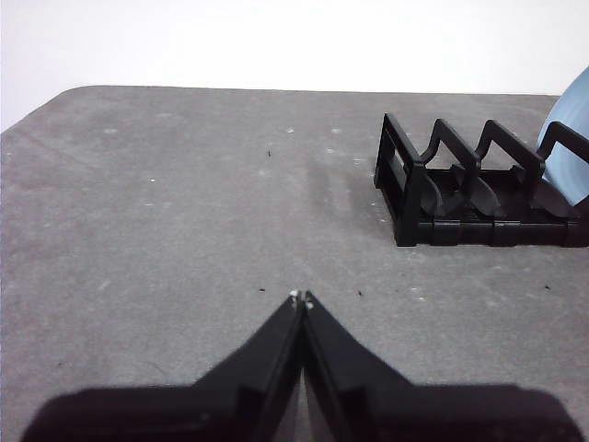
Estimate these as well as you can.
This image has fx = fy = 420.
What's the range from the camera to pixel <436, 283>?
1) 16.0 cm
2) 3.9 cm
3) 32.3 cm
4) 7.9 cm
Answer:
3
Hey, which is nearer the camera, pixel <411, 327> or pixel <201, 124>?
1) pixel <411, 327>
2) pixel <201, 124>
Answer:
1
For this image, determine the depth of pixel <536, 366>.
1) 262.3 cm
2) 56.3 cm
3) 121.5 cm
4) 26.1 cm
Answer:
4
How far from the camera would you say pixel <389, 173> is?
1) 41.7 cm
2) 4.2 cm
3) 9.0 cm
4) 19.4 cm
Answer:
1
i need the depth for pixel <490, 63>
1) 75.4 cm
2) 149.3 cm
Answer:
1
